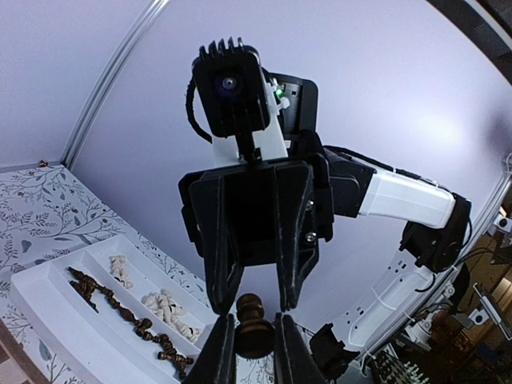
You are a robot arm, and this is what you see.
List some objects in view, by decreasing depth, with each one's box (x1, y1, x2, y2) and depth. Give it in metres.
1. white chess piece: [158, 294, 170, 308], 0.444 m
2. white chess piece: [142, 293, 159, 311], 0.422 m
3. white chess piece: [160, 306, 173, 325], 0.416 m
4. white chess piece: [171, 315, 202, 343], 0.416 m
5. white divided tray: [10, 235, 217, 384], 0.290 m

